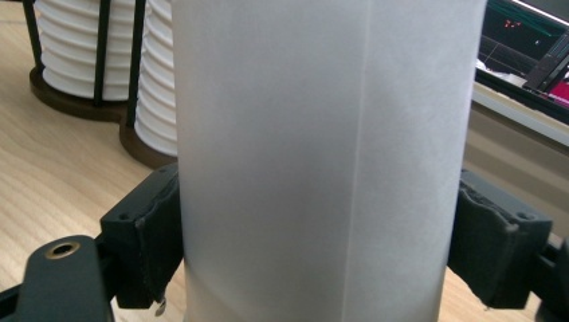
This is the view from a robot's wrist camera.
Work out how far the cup wall at column 322, row 134 is from the camera's viewpoint. No need to be exact.
about 5 cm
Work out how far the surface at column 220, row 22 is from the camera's viewpoint. No need to be exact.
about 5 cm
Work out how far the surface at column 326, row 240 is from the camera's viewpoint. No need to be exact.
about 5 cm
Work out how far the surface at column 503, row 48 is from the camera's viewpoint. No need to be exact.
about 152 cm
